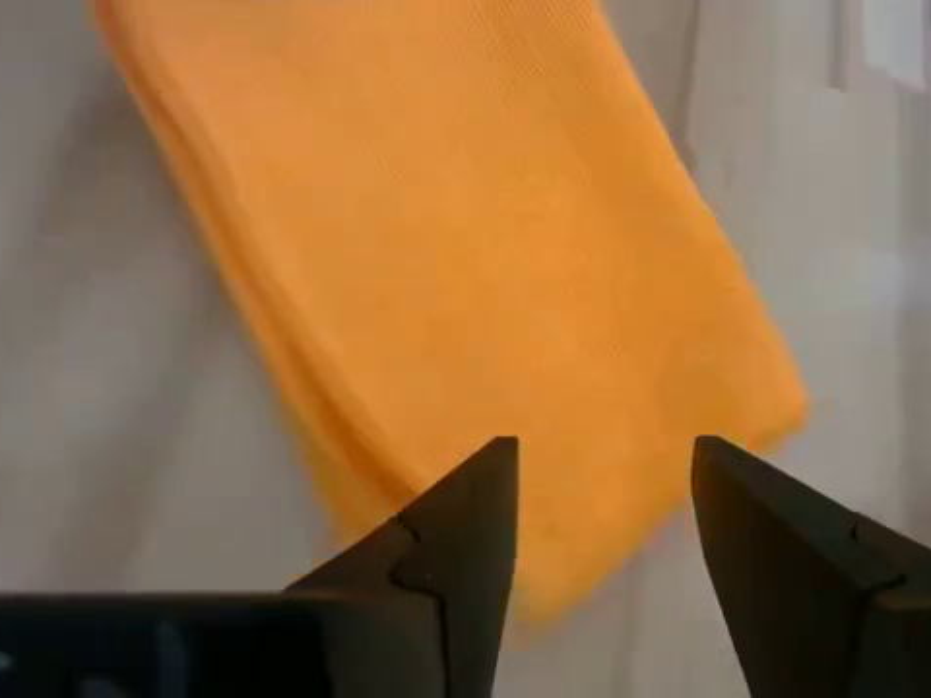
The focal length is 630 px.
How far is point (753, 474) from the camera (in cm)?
8.9
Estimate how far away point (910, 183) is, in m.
0.293
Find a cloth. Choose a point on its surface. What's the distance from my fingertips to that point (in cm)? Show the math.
Where the fingertips would meet: at (620, 460), depth ≈ 10.9 cm
Cloth: at (466, 253), depth ≈ 17.5 cm
Forward = object depth - fingertip depth = 17.5 - 10.9 = 6.6 cm
Right of the fingertips ≈ -3.6 cm
Down from the fingertips ≈ -4.6 cm
Distance = √(forward² + right² + down²) = √(6.6² + (-3.6)² + (-4.6)²) = 8.8 cm
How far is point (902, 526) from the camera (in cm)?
23.8
